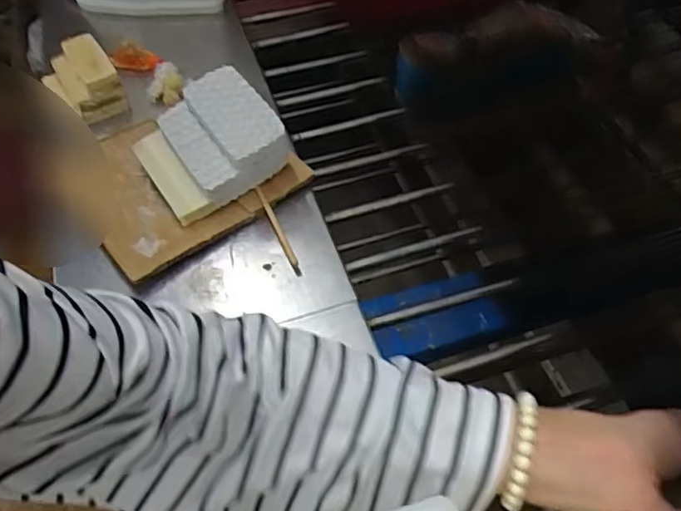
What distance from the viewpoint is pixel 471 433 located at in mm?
327

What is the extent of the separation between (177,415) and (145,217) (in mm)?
260

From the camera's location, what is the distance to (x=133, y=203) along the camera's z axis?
0.554 metres

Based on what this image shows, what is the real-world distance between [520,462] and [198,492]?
18.9cm

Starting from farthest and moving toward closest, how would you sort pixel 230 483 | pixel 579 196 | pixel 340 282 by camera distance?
pixel 579 196, pixel 340 282, pixel 230 483

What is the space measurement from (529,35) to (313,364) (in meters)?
0.548

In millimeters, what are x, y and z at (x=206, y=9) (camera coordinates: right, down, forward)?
(-164, -302, 740)

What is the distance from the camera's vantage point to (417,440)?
1.084 feet

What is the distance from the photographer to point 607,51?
729 millimetres

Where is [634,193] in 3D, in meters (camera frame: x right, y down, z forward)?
(0.498, -0.105, 1.018)

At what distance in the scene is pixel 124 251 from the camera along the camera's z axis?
515mm

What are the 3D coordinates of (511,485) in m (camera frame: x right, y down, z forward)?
(0.090, 0.122, 0.317)

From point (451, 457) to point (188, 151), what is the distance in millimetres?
350

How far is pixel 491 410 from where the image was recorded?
0.332 m

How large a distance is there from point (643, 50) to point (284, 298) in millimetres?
590

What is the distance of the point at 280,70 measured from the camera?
76.0 centimetres

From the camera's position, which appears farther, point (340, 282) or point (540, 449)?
point (340, 282)

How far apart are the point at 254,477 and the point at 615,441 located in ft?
0.663

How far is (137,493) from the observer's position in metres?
0.366

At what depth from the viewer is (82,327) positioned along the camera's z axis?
0.264 metres

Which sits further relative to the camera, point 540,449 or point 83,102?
point 83,102

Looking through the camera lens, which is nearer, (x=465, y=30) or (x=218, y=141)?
(x=218, y=141)

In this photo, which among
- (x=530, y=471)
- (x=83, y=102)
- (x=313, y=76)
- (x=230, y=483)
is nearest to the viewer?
(x=530, y=471)
